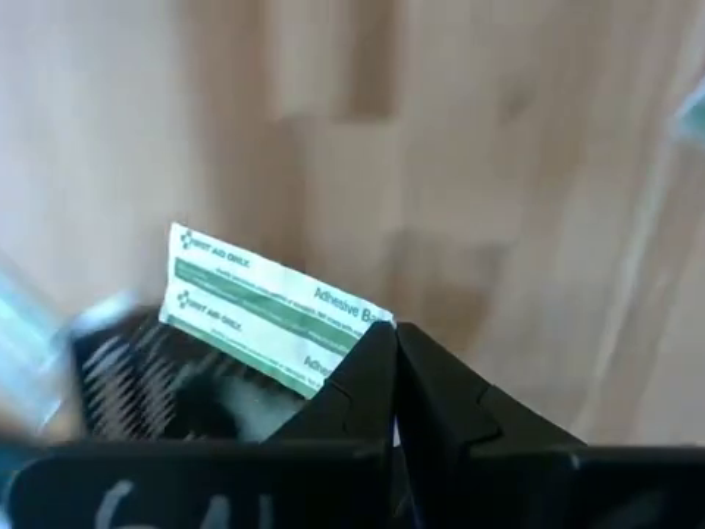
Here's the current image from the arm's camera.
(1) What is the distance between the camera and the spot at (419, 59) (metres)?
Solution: Around 0.160m.
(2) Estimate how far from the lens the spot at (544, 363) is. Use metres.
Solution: Around 0.191m.
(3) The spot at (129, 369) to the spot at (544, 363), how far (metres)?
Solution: Around 0.170m.
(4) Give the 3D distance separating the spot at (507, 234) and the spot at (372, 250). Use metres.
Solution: Around 0.053m.
